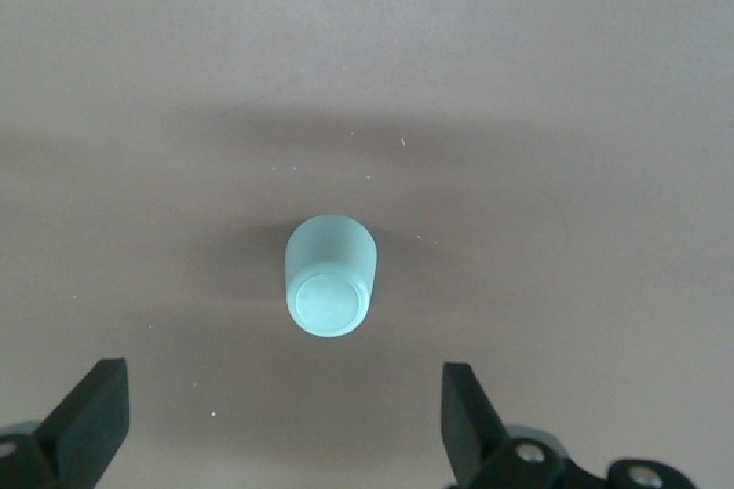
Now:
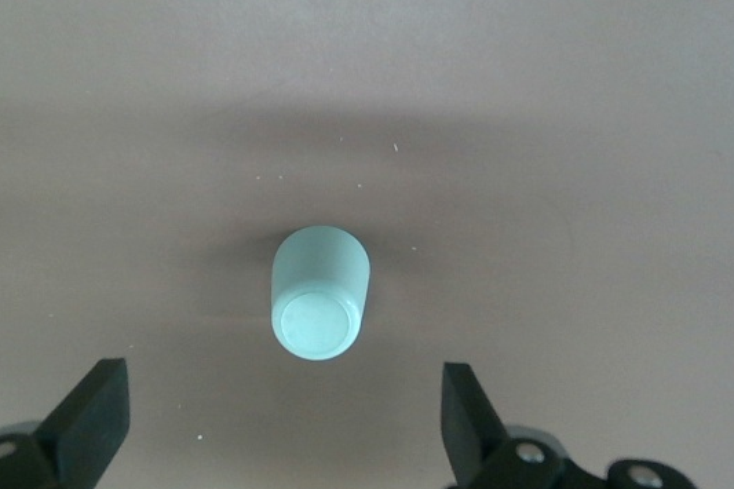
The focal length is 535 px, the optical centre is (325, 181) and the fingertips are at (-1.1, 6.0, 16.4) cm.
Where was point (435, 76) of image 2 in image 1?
[441, 76]
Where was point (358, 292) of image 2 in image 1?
[367, 276]
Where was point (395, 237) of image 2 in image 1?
[401, 226]
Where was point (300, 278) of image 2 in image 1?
[314, 260]
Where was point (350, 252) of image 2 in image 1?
[360, 238]
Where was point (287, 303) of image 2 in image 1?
[301, 283]
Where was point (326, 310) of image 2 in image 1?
[338, 290]
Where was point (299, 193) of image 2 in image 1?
[312, 183]
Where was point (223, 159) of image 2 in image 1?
[241, 150]
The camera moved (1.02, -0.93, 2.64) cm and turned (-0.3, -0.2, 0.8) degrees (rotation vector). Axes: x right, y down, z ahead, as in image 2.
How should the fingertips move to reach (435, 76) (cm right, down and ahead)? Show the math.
Same point in image 1: (441, 76)
Lens distortion: small
Corrected for the turn = (441, 76) rotated by (0.3, 0.2, -0.8) degrees = (442, 71)
Disparity in x = 442 − 435 = 7 px, too small to triangulate
Estimated depth ≈ 38.0 cm
Right of the camera = (x − centre x) × depth ÷ focal length = (435 − 325) × 38.0 ÷ 535 = 7.8 cm
Down from the camera = (y − centre y) × depth ÷ focal length = (76 − 181) × 38.0 ÷ 535 = -7.5 cm
Offset = (right, down, depth) − fingertips = (7.8, -7.5, 38.0) − (-1.1, 6.0, 16.4) = (8.9, -13.5, 21.6) cm
Would the fingertips close on that exact spot? no
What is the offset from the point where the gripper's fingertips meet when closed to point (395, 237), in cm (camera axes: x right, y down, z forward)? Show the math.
Same point in image 1: (401, 226)
Lens distortion: small
Corrected for the turn = (401, 226) rotated by (0.3, 0.2, -0.8) degrees = (403, 222)
Disparity in y = 222 − 237 = -15 px
Pixels from centre = 222 − 181 = 41 px
Depth = (focal length × move down − pixels from centre × move ahead) ÷ disparity = (535 × (-0.93) − 41 × 2.64) ÷ (-15) = (-497.55 − 108.24) ÷ (-15) = -605.79 ÷ (-15) = 40.4 cm
Right of the camera = (x − centre x) × depth ÷ focal length = (395 − 325) × 40.4 ÷ 535 = 5.3 cm
Down from the camera = (y − centre y) × depth ÷ focal length = (237 − 181) × 40.4 ÷ 535 = 4.2 cm
Offset = (right, down, depth) − fingertips = (5.3, 4.2, 40.4) − (-1.1, 6.0, 16.4) = (6.4, -1.8, 24.0) cm
Would the fingertips close on that exact spot? no
